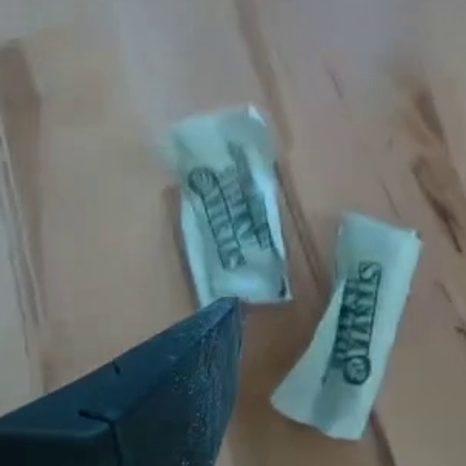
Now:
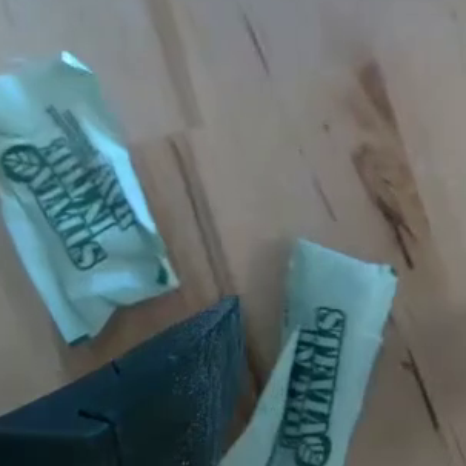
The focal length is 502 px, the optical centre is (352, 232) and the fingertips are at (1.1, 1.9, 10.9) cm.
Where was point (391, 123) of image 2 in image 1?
[441, 139]
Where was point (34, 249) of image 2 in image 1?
[197, 249]
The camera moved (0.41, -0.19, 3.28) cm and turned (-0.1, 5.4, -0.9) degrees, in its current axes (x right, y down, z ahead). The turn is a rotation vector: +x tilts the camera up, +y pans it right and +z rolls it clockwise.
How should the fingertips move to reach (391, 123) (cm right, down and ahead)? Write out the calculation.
Match in image 1: (441, 139)
Lens distortion: small
With the camera's turn undone = (441, 139) rotated by (0.1, -5.4, 0.9) degrees = (394, 140)
Parallax in y = 140 - 123 = 17 px
Pixels from centre = 140 - 232 = -92 px
Depth = (focal length · move down - pixels from centre · move ahead) / parallax = (502 · (-0.19) - (-92) · 3.28) / 17 = (-95.38 - (-301.76)) / 17 = 206.38 / 17 = 12.1 cm
Right of the camera = (x - centre x) · depth / focal length = (391 - 352) · 12.1 / 502 = 0.9 cm
Down from the camera = (y - centre y) · depth / focal length = (123 - 232) · 12.1 / 502 = -2.6 cm
From the fingertips = (right, down, depth) - fingertips = (0.9, -2.6, 12.1) - (1.1, 1.9, 10.9) = (-0.2, -4.5, 1.2) cm
Between the fingers? no
